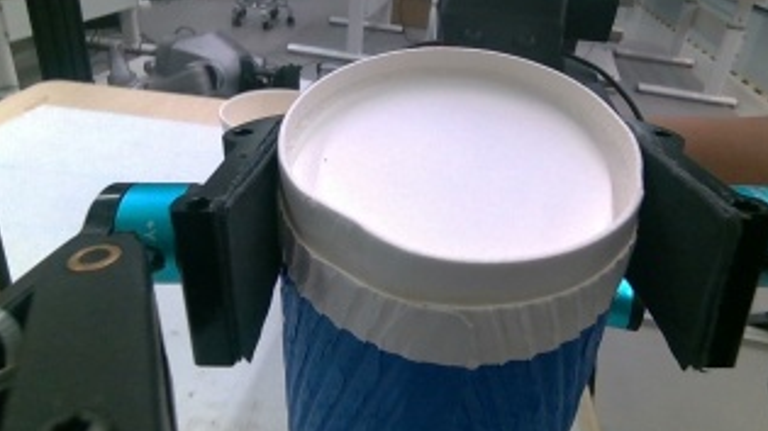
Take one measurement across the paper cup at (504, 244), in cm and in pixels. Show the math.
True size ≈ 5.2 cm
Opposite edges: (284, 244), (630, 244)
Size in the image = 630 − 284 = 346 px
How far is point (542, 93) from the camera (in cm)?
11.0
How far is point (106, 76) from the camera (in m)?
2.16
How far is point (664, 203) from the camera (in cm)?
8.5
